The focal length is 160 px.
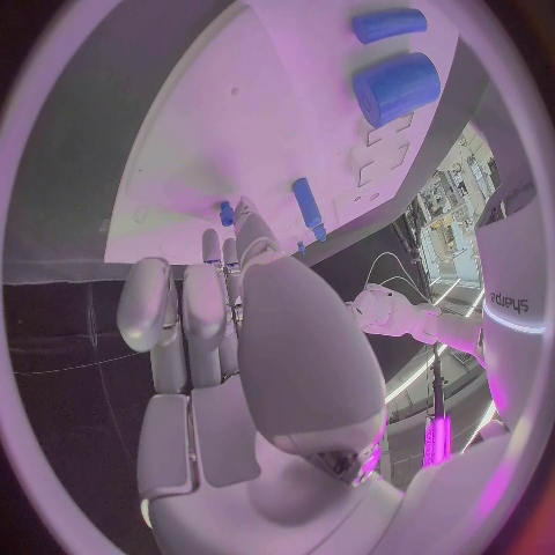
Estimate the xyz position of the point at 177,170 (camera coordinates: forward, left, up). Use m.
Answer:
(0.089, 0.067, 0.060)

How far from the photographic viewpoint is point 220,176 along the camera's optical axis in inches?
4.39

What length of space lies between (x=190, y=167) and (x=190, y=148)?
0.044 feet

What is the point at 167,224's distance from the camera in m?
0.141

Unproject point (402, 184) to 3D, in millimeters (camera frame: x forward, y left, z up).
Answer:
(253, -291, 165)

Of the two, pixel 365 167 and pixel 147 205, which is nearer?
pixel 147 205

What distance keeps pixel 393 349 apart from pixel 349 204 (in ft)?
3.116

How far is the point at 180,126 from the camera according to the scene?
0.066 meters

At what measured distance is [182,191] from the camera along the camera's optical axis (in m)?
0.106

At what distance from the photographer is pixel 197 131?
73 millimetres

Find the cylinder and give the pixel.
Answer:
(397, 90)

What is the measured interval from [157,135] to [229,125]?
4.4 centimetres

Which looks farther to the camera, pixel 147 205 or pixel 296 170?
pixel 296 170

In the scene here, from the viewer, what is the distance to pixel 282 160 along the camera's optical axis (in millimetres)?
121

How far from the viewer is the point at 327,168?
0.491ft

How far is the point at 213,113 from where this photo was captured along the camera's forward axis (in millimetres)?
68

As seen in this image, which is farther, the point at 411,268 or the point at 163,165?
the point at 411,268

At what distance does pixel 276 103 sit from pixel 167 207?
10.7 cm
